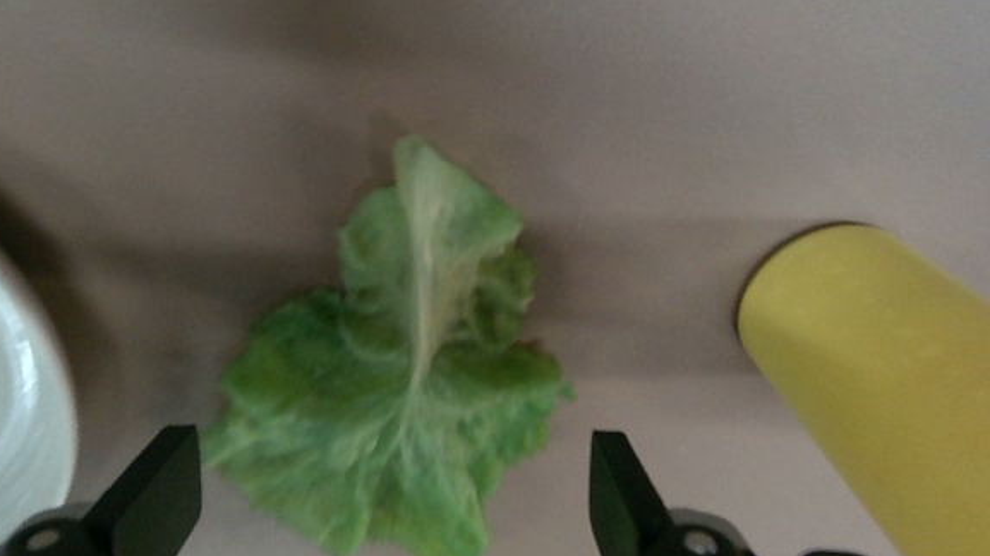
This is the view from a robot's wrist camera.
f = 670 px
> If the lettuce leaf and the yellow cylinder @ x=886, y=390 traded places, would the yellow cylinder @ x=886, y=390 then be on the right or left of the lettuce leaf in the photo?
left
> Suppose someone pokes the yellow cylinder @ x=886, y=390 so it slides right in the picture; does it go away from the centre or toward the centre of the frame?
away from the centre
